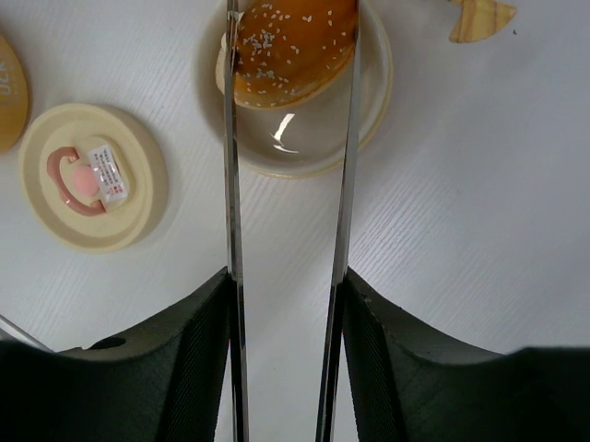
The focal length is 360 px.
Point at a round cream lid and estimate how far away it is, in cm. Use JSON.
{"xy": [93, 168], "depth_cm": 26.6}
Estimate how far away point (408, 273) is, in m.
0.265
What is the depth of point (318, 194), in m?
0.263
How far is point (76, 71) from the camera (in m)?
0.271
